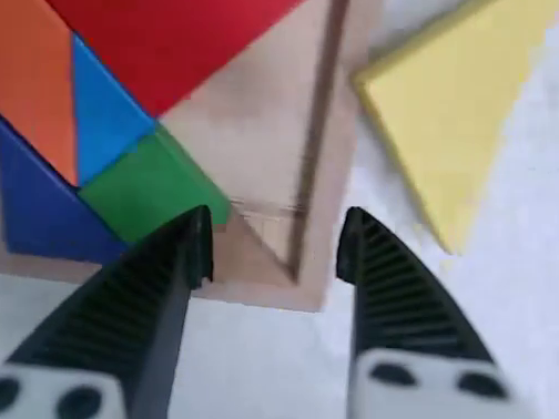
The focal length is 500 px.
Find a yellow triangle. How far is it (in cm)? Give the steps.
Pixel: (471, 99)
Edge pixels: (384, 47), (515, 101)
Size in the image = √((515 − 384)² + (101 − 47)²) = 142 px
Real size ≈ 4.2 cm
Distance from the camera = focal length × real size ÷ size in the image = 500 × 4.2 ÷ 142 = 14.8 cm
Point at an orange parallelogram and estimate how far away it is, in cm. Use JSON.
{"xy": [23, 53], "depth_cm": 15.1}
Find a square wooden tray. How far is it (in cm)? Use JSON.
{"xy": [361, 32], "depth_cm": 14.7}
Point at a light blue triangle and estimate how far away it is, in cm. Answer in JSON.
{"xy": [105, 114], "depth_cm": 15.6}
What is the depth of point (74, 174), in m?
0.16
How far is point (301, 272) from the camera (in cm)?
17.2
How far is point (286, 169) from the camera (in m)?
0.17
